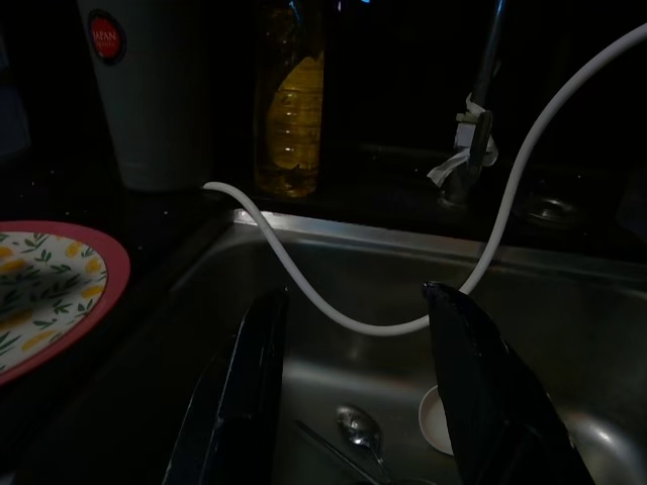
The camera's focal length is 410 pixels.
The depth at the white flexible hose at (299, 278) is forty-three centimetres.
Point (389, 257) and the white flexible hose at (299, 278) sit about ten centimetres from each other.
The 3D distance between point (164, 112) and point (251, 206) comes to thirteen centimetres.
The depth of point (389, 257) is forty-four centimetres.
From the viewpoint of this photo, point (164, 112) is forty-two centimetres away.
Looking at point (251, 206) and point (60, 312), the one further back is point (251, 206).
Looking through the camera, point (319, 424) is about forty-six centimetres away.
